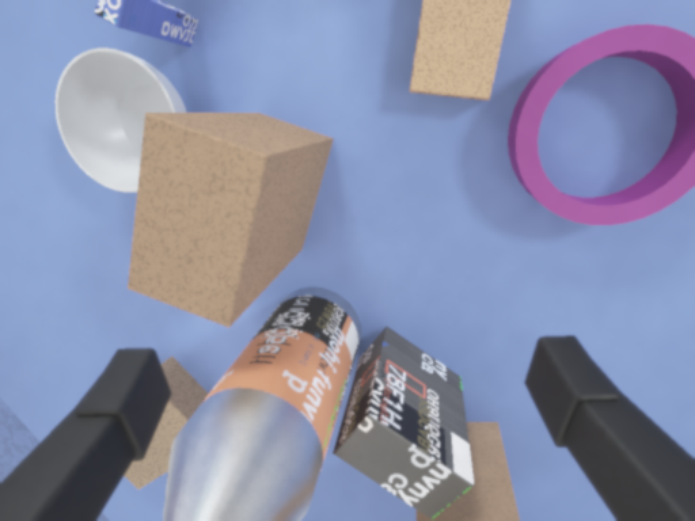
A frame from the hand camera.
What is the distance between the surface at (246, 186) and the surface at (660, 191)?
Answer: 21.2 centimeters
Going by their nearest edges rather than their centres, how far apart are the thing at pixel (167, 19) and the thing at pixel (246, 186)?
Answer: 5.8 centimeters
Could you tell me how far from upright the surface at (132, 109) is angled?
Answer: 90°
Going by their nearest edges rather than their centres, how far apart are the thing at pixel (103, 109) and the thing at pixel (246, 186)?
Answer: 3.1 centimeters
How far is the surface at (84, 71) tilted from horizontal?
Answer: 77°
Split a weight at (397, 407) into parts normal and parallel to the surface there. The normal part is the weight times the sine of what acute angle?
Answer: 0°
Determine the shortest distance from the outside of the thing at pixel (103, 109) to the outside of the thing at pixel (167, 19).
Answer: 1.5 centimeters
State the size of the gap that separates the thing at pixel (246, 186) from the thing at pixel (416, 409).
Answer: 8.3 centimeters
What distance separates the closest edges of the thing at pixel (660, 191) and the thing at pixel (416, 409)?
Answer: 12.9 centimeters
